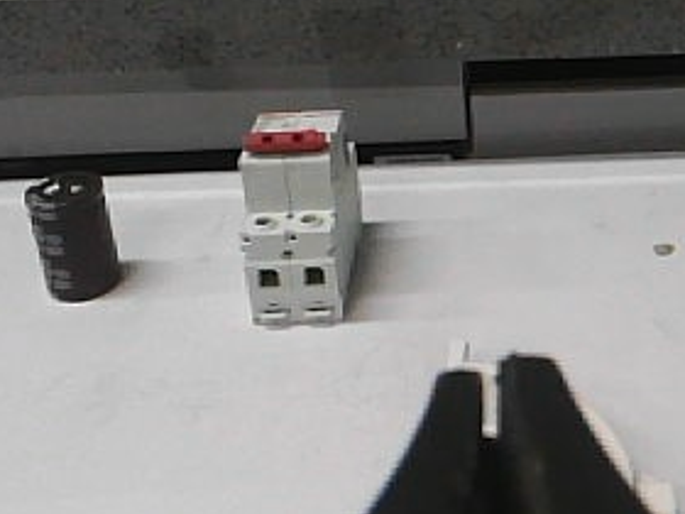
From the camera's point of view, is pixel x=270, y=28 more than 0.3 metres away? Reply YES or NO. YES
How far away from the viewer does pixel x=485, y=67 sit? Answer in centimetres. 59.0 centimetres
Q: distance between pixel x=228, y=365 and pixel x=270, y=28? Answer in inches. 6.7 inches
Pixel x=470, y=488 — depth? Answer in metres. 0.090 metres
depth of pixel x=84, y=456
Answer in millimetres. 432 millimetres
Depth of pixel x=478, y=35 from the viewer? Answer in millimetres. 545 millimetres
